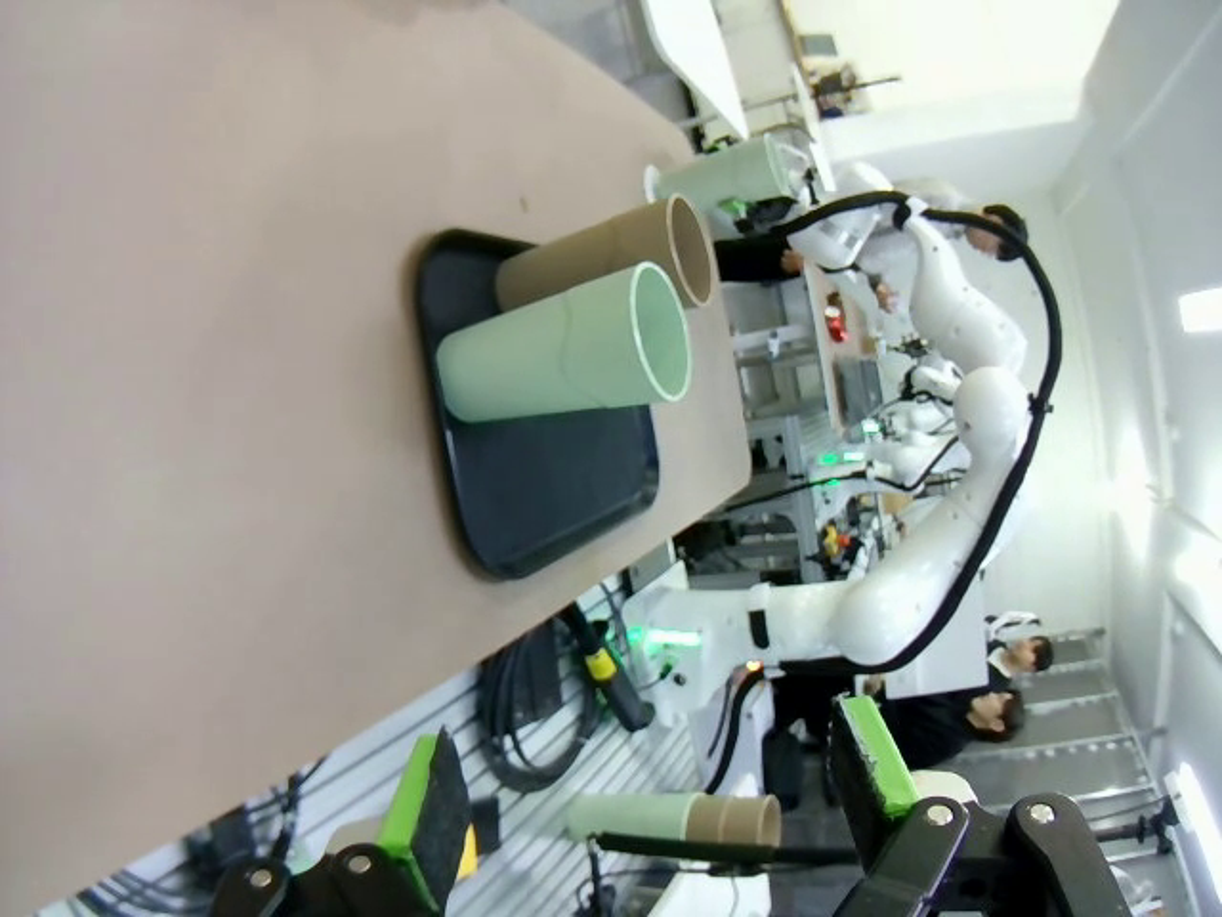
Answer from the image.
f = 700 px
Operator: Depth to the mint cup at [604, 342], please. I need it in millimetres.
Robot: 392 mm
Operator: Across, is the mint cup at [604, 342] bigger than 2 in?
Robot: Yep
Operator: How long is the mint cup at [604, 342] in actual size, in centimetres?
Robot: 17 cm
